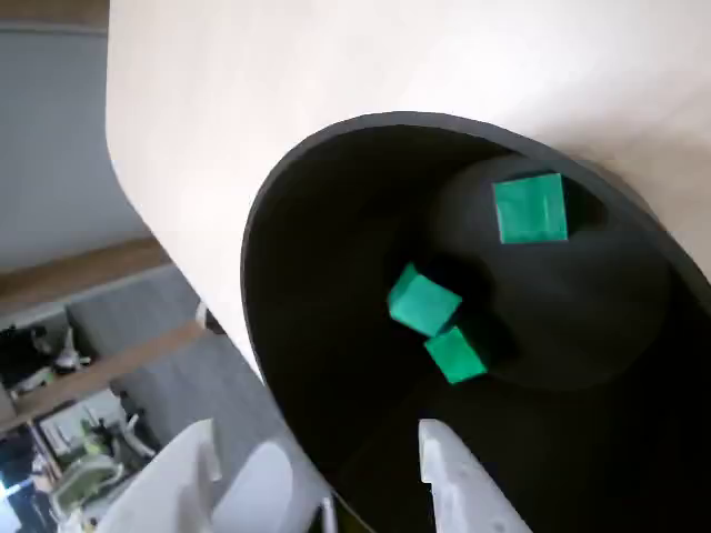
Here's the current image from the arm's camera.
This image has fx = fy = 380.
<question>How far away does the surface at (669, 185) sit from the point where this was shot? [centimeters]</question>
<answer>13.5 cm</answer>
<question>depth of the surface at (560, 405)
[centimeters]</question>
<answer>18.2 cm</answer>
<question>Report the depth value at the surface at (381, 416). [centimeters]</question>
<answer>20.6 cm</answer>
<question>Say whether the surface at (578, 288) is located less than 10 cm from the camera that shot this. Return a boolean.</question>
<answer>false</answer>
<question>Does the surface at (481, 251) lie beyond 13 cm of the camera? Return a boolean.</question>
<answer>true</answer>
